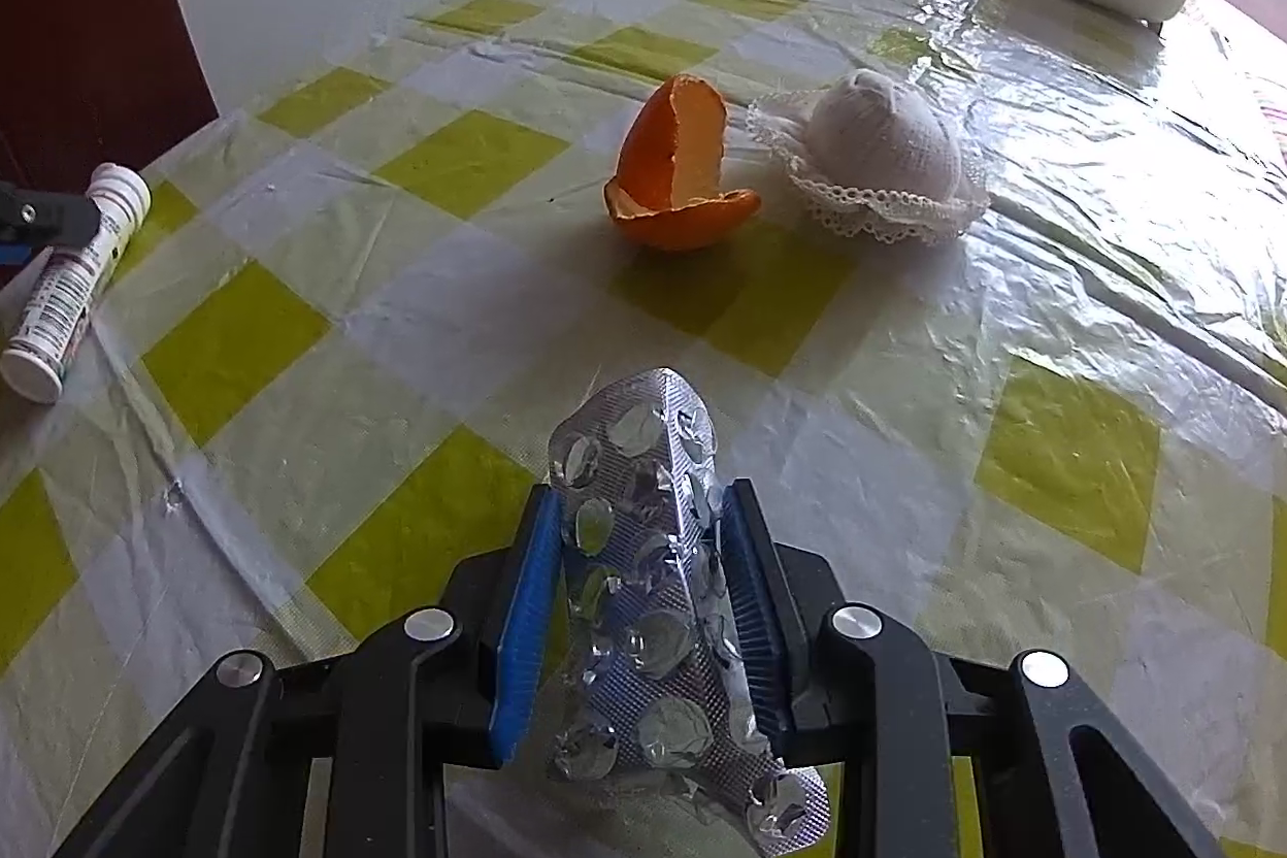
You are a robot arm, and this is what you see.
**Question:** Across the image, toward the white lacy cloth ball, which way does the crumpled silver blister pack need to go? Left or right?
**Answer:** Right

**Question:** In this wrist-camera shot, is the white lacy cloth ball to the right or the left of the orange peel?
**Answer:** Right

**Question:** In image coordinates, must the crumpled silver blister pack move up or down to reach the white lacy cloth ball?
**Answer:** Up

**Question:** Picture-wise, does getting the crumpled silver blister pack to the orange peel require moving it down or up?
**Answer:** Up

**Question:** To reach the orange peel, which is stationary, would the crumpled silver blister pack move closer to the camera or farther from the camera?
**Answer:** Farther

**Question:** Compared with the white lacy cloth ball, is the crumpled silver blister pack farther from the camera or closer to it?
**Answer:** Closer

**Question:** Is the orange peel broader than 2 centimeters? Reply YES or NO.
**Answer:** YES

